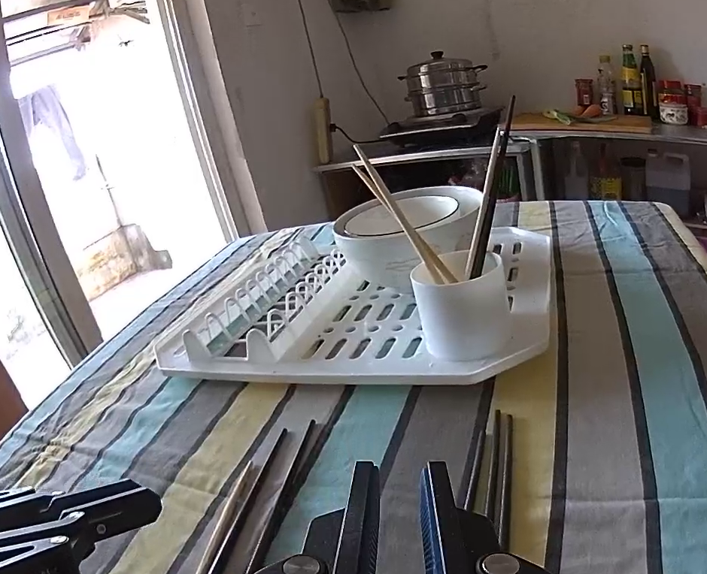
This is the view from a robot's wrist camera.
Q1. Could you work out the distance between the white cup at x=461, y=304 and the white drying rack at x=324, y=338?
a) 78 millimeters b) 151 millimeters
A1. b) 151 millimeters

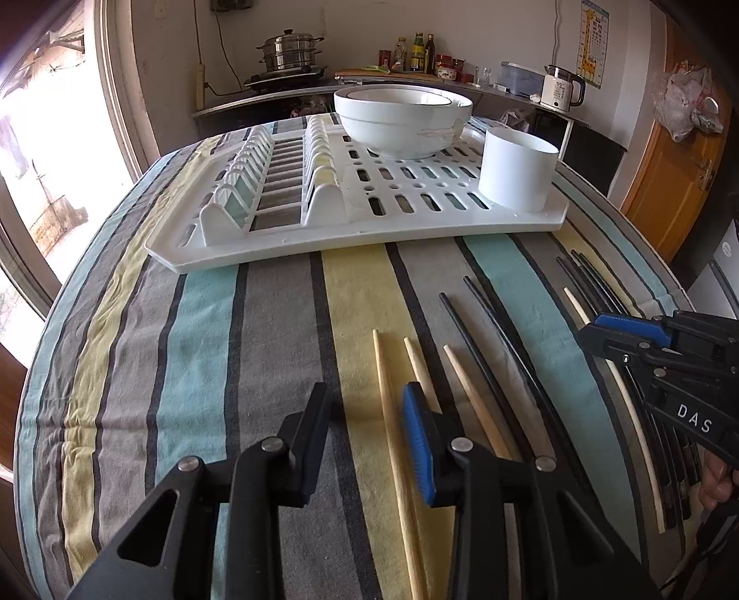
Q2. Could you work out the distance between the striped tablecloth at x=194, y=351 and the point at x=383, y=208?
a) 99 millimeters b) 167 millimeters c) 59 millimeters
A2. b) 167 millimeters

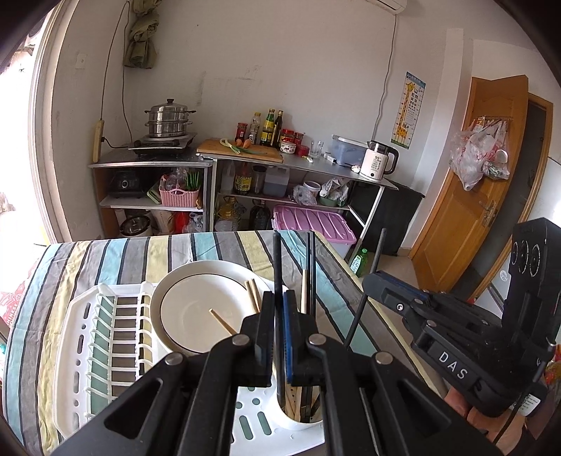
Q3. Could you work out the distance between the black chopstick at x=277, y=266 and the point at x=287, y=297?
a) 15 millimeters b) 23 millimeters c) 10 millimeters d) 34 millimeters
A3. d) 34 millimeters

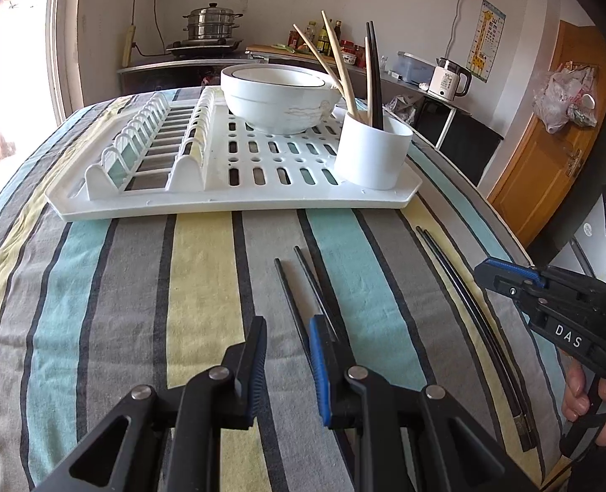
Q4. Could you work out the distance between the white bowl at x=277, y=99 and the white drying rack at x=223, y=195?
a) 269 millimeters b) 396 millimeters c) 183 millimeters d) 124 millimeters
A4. d) 124 millimeters

